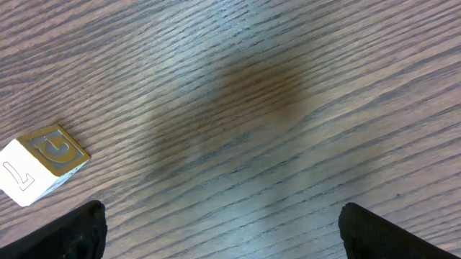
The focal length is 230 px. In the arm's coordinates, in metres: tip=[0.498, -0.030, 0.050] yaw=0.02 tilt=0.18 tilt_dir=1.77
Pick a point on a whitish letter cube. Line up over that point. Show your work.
Whitish letter cube: at (44, 157)
Where the gripper would land: (231, 162)
Offset right in the image ≈ -0.100 m
Offset up in the image ≈ 0.011 m
Image right, in the arm's axes = (cos(yaw), sin(yaw)) = (cos(0.02), sin(0.02)) = (1.000, 0.020)
Image up, in the arm's axes = (-sin(yaw), cos(yaw)) = (-0.020, 1.000)
Move = offset right * image right + offset up * image up = -0.100 * (1.000, 0.020) + 0.011 * (-0.020, 1.000) = (-0.100, 0.009) m
Goal = tip + move = (0.498, -0.030) + (-0.100, 0.009) = (0.398, -0.021) m
Distance to move = sqrt((-0.100)^2 + 0.009^2) = 0.100 m
Lined up before the move (within 0.02 m)? 0.100 >= 0.02, so no
